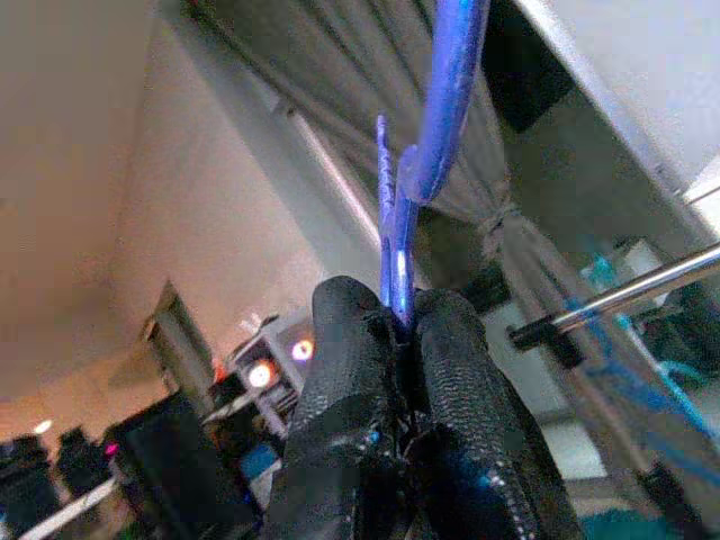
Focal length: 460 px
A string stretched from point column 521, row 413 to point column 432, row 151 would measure 40 mm.
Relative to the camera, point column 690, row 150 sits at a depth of 943 mm.
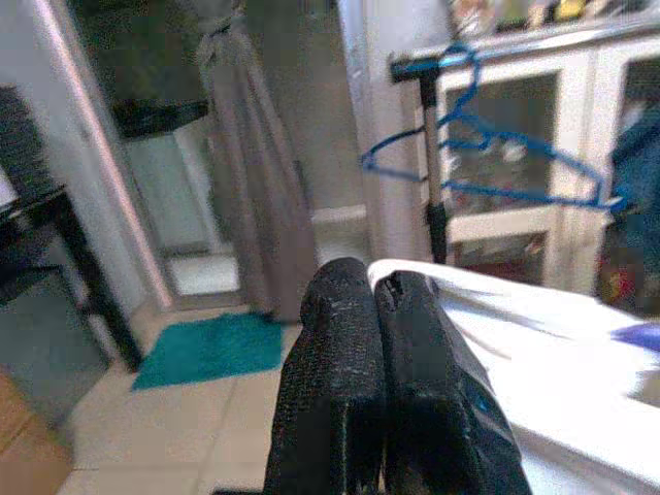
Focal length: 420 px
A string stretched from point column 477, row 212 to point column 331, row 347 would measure 1009 mm.
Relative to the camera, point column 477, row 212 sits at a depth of 1005 mm.
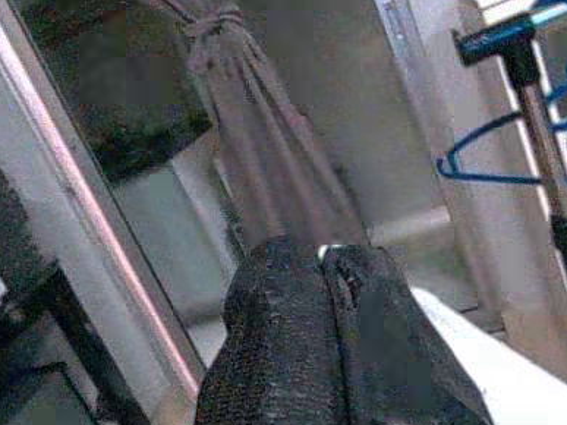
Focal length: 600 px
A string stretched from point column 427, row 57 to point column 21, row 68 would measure 891 mm.
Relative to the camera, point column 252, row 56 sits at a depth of 1164 mm.
